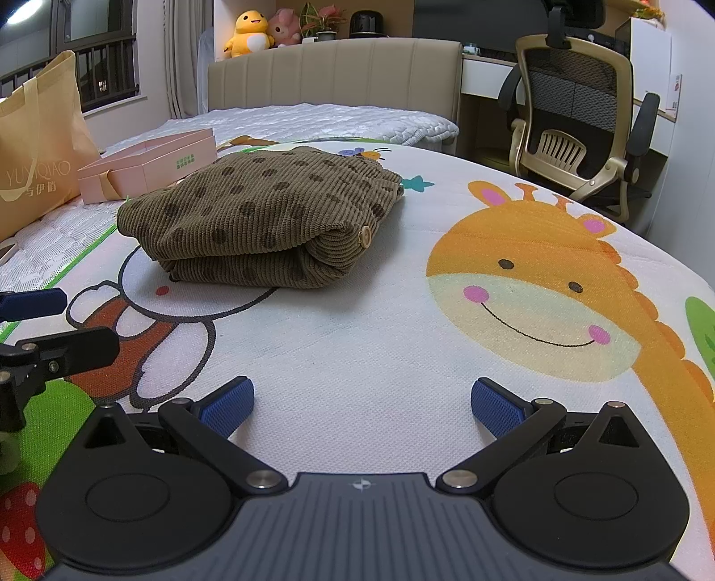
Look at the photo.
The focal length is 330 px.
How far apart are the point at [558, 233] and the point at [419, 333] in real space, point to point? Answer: approximately 196 mm
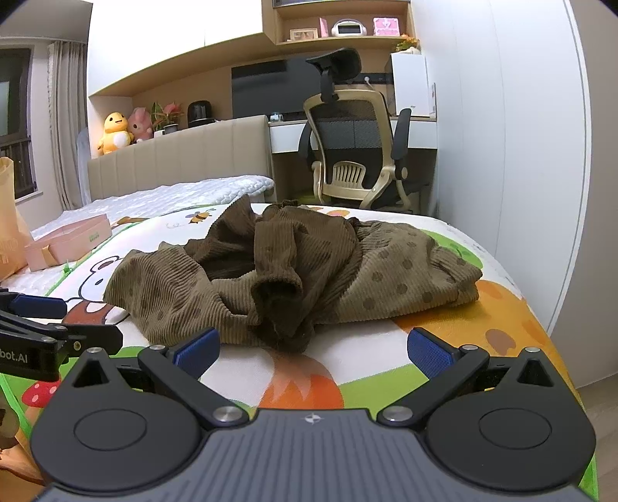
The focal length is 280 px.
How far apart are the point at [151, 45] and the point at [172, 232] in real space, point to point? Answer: approximately 1648 mm
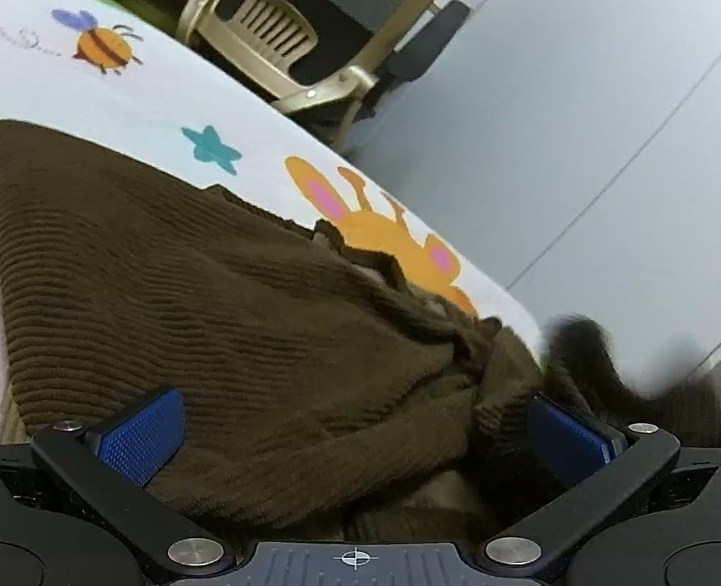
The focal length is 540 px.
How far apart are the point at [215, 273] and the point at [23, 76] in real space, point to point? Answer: approximately 156 mm
